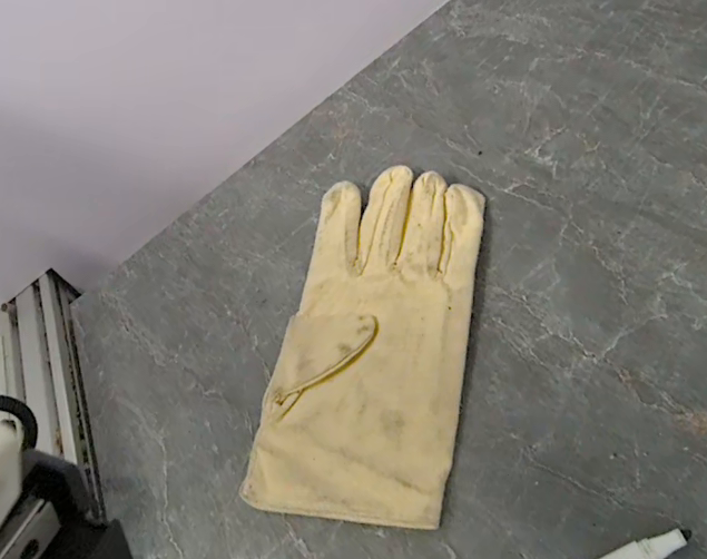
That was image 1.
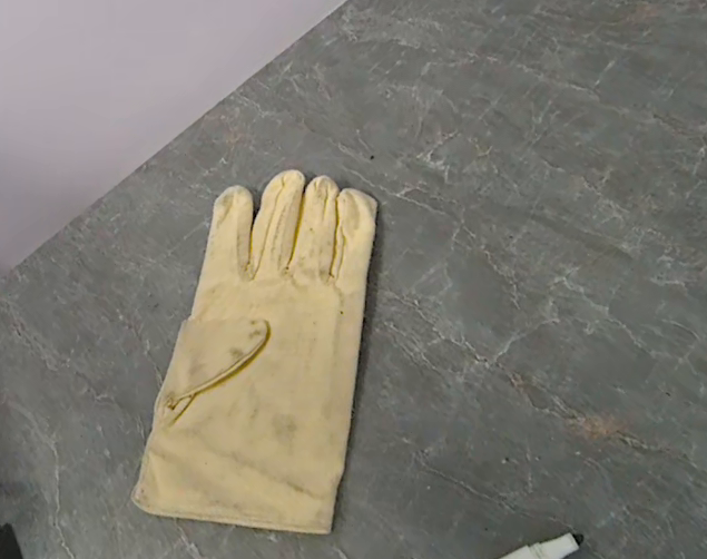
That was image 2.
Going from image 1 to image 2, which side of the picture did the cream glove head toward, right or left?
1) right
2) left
2)
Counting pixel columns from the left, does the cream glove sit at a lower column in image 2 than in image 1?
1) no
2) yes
2)
